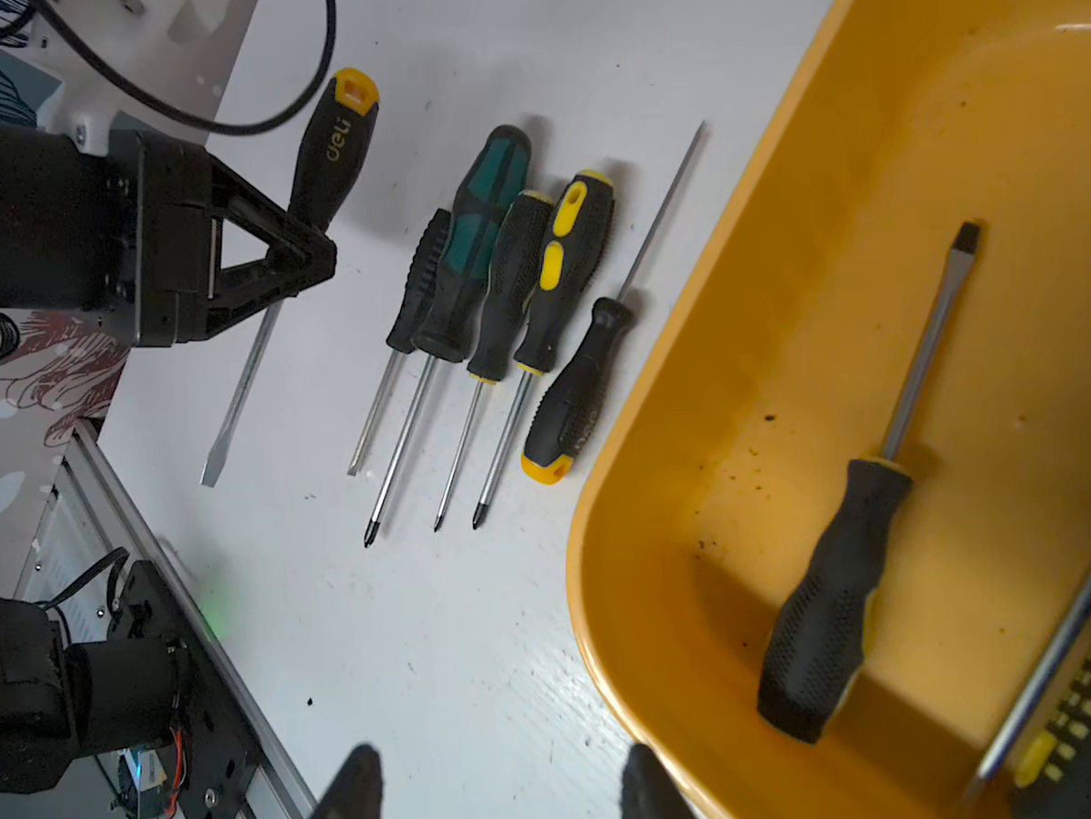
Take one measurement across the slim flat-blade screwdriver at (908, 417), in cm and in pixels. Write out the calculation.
True size ≈ 15.2 cm
Edges: (783, 732), (980, 239)
Size in pixels = √((980 - 783)² + (732 - 239)²) = 531 px
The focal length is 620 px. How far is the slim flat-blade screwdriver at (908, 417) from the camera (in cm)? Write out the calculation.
Distance = focal length · true size / size in pixels = 620 · 15.2 / 531 = 17.7 cm
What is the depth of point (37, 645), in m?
0.337
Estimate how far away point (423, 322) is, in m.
0.306
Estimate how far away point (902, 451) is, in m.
0.193
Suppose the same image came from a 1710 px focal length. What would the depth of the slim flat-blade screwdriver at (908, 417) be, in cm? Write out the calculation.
Distance = focal length · true size / size in pixels = 1710 · 15.2 / 531 = 48.9 cm
